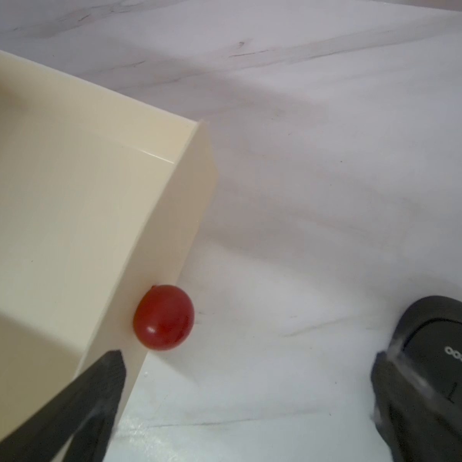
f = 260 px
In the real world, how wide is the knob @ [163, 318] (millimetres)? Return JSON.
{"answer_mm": 31}
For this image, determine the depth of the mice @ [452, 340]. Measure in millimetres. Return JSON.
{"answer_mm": 155}
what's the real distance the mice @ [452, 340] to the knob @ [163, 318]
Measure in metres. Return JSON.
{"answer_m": 0.170}
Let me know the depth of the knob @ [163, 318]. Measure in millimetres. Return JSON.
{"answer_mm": 132}
